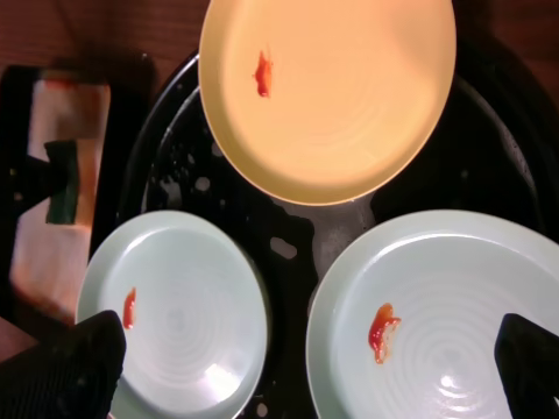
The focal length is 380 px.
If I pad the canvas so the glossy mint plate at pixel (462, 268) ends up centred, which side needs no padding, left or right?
left

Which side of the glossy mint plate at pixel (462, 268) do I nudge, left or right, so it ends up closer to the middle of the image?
right

